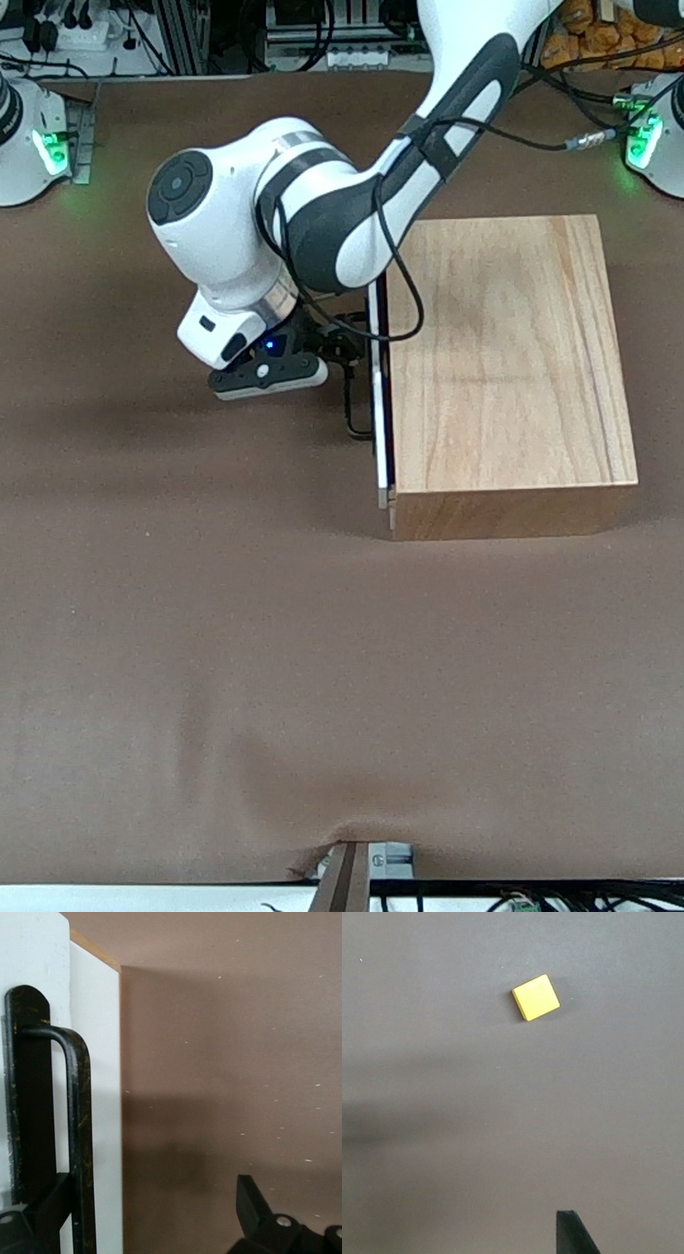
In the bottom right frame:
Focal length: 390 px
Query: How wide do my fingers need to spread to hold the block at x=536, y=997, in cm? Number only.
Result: 5.7
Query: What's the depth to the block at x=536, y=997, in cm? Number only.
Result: 54.8
